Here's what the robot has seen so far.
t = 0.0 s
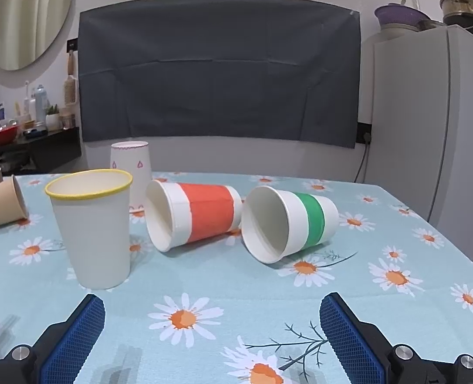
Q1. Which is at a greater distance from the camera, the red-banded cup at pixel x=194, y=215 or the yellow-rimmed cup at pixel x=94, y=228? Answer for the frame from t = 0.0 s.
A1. The red-banded cup.

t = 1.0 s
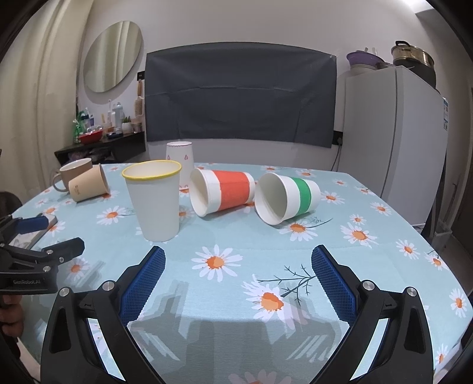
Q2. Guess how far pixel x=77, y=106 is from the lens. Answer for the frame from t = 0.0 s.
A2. 96.0 centimeters.

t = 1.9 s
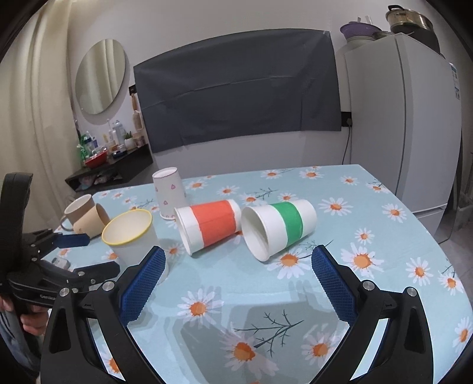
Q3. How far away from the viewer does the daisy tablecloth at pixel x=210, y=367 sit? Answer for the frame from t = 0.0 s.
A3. 14.0 centimeters.

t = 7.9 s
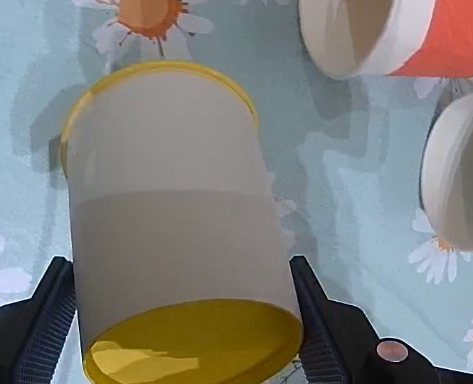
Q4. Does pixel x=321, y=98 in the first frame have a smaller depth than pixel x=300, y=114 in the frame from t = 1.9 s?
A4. No.

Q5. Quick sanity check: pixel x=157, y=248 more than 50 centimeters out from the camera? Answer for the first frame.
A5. No.

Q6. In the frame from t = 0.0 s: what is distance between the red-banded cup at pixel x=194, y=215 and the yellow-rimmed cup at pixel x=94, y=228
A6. 9.9 centimeters.

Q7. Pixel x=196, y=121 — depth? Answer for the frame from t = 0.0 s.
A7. 99.4 centimeters.

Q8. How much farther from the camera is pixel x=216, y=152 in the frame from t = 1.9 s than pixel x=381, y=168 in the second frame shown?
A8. 42.7 centimeters.

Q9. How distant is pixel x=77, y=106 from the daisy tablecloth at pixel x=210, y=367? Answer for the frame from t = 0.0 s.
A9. 115.5 centimeters.

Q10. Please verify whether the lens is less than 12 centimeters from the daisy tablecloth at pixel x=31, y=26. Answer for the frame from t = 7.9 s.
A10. No.

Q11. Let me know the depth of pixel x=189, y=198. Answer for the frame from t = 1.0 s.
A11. 32.7 centimeters.

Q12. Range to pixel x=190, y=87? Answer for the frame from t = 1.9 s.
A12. 83.2 centimeters.

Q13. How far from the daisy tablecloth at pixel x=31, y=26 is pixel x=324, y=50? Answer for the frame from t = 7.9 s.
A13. 12.4 centimeters.

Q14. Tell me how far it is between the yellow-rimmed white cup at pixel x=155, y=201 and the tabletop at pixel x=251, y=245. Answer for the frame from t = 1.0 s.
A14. 12.4 centimeters.

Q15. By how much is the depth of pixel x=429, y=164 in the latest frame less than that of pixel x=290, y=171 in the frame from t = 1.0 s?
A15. 27.8 centimeters.

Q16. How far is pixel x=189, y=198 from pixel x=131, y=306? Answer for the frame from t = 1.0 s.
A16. 27.3 centimeters.

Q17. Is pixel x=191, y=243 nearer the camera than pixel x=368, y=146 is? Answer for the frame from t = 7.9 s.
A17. Yes.

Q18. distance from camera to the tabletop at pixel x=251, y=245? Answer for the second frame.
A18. 21.8 centimeters.

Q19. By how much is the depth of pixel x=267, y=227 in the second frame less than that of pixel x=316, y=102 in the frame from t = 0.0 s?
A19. 72.4 centimeters.

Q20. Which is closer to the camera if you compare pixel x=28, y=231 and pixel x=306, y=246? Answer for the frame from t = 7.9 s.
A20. Pixel x=28, y=231.

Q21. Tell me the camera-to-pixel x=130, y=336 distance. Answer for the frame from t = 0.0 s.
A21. 15.5 centimeters.

